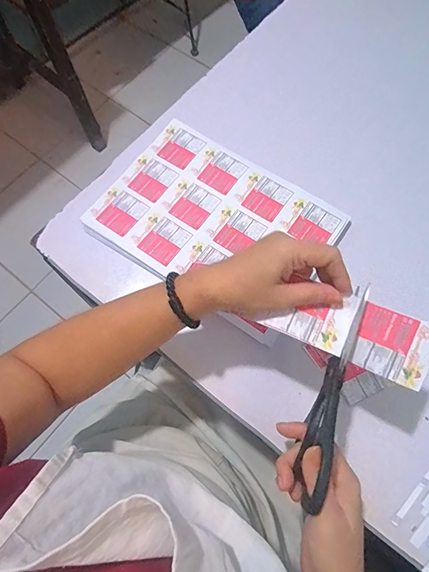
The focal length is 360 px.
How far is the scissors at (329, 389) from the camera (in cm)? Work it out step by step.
Edges: (366, 288), (318, 514)
Actual span across the line of sight: about 20.7 cm
Apparent span = sqrt((366 - 318)^2 + (514 - 288)^2) = 231 px
Depth = focal length * actual span / apparent span = 360 * 20.7 / 231 = 32.3 cm
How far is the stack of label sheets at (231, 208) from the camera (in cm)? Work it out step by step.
Edges: (152, 143), (336, 244)
Actual span across the line of sight: about 28.1 cm
Apparent span = sqrt((336 - 152)^2 + (244 - 143)^2) = 210 px
Depth = focal length * actual span / apparent span = 360 * 28.1 / 210 = 48.2 cm
